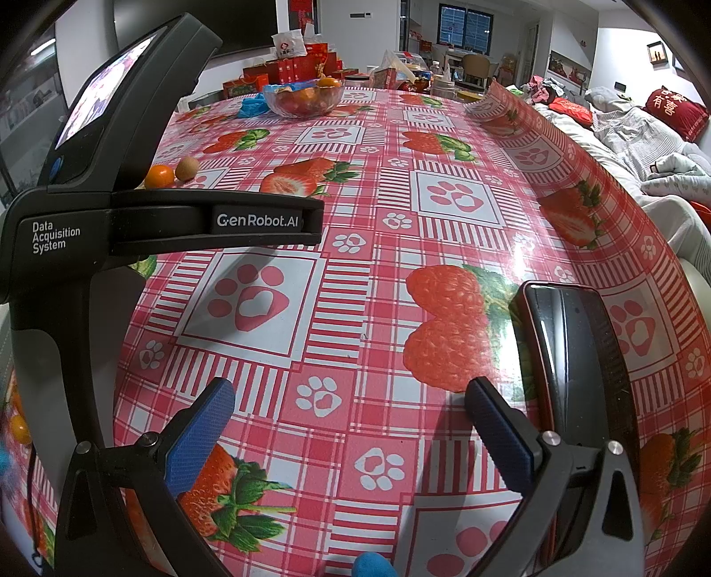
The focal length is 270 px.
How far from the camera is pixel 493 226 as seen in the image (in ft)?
0.594

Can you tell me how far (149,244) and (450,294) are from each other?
14.1 centimetres

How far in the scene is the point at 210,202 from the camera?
0.080 meters

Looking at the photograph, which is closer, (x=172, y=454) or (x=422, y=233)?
(x=172, y=454)

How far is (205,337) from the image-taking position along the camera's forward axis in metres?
0.129

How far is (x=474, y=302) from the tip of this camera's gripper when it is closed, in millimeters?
78

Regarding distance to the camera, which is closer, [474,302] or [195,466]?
[195,466]

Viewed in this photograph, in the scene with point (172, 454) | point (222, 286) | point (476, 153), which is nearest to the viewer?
point (172, 454)

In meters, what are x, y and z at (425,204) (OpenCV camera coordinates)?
(0.059, -0.076, 0.194)

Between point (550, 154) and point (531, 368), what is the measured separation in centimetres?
28.2

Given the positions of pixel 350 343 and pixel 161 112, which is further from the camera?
pixel 350 343

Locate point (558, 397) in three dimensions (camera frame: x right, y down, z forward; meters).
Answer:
(0.097, 0.044, 0.093)

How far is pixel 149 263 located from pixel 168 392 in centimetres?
10.8

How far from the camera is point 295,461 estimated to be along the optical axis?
0.096m

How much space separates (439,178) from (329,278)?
15.2cm

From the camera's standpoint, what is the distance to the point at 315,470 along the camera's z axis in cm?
9.4

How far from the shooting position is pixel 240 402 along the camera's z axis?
0.360 feet

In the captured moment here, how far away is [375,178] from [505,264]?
12.8cm

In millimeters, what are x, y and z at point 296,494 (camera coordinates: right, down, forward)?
(-21, 76, 87)

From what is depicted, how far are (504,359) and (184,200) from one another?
0.499ft

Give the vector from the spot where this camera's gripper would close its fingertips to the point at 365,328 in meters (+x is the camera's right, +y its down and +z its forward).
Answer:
(0.007, -0.024, 0.003)

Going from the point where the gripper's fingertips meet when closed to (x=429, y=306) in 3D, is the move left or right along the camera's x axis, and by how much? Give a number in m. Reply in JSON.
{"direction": "right", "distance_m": 0.041}

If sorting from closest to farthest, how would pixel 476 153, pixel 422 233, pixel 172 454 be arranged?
pixel 172 454 → pixel 422 233 → pixel 476 153

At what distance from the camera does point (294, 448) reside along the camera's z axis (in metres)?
0.099

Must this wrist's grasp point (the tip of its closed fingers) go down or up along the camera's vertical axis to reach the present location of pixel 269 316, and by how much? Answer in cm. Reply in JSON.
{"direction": "up", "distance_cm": 3.0}

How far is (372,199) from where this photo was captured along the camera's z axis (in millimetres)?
196

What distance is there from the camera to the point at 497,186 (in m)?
0.218
